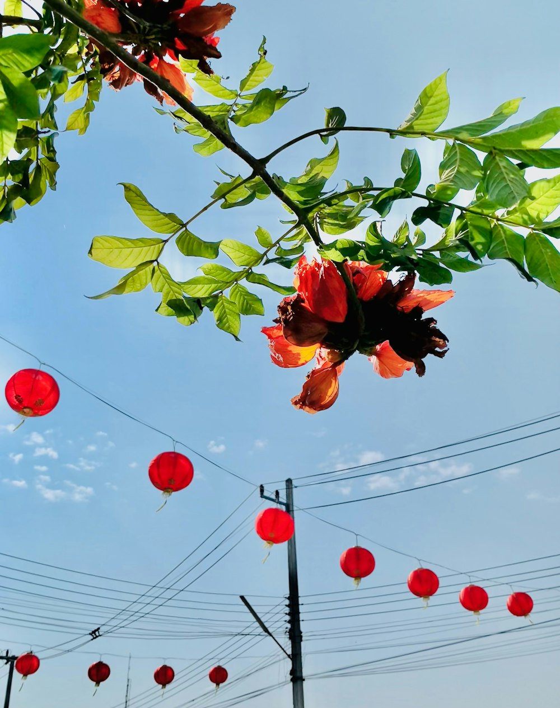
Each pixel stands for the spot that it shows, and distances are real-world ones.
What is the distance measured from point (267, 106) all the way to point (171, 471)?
4.61 metres

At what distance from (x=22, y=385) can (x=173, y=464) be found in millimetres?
1492

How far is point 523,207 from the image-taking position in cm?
52

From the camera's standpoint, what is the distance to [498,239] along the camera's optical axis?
53cm

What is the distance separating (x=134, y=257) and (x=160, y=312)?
0.26 feet

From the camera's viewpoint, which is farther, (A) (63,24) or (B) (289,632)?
(B) (289,632)

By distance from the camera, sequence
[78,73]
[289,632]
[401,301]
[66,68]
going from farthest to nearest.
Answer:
[289,632], [78,73], [401,301], [66,68]

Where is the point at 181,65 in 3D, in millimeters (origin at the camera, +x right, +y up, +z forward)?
(-130, 381, 755)

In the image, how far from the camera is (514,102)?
46cm

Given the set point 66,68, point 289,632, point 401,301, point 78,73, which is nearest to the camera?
point 66,68

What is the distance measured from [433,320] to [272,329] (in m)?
0.18

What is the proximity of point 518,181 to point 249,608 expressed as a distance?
962cm

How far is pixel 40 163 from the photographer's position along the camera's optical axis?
0.81 meters

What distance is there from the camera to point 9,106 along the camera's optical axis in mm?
345

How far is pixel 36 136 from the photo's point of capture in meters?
0.74

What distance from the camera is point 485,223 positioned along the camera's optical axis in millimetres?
538

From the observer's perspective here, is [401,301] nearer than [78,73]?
Yes

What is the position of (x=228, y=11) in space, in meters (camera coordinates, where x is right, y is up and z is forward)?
(-0.05, 0.36, 0.61)

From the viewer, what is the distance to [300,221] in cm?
57

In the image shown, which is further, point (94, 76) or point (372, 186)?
point (94, 76)

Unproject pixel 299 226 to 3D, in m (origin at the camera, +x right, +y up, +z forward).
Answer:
(0.02, 0.15, 0.67)

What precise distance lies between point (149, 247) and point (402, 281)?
0.98 feet

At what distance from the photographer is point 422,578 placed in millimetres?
6398
